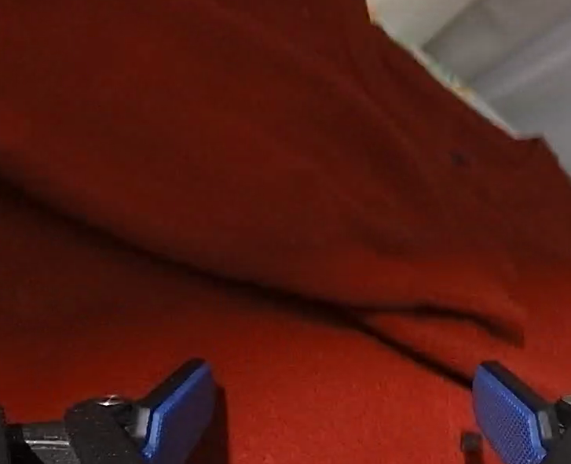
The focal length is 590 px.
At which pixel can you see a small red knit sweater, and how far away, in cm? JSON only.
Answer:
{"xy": [39, 196], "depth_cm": 15.2}

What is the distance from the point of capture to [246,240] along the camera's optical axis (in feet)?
0.592

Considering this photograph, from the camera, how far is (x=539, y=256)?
0.284 m

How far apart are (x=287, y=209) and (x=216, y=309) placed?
4.4 centimetres

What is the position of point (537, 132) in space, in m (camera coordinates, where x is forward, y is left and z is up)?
(0.469, -0.216, 0.086)

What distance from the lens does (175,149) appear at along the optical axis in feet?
0.596

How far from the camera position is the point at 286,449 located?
153mm

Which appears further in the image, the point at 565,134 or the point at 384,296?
the point at 565,134

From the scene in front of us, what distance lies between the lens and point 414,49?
0.390 meters

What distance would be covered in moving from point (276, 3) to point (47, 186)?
17.0cm

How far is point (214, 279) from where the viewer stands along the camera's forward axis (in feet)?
0.583

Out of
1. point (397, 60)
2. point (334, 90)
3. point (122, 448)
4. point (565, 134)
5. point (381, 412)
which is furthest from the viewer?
point (565, 134)

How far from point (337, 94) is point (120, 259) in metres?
0.124

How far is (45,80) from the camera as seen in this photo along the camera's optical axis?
0.163 metres

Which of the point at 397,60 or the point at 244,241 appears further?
the point at 397,60

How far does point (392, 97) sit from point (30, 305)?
0.219m

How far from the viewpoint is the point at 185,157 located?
7.16 inches

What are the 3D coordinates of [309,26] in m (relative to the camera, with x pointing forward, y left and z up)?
(0.282, -0.011, 0.103)
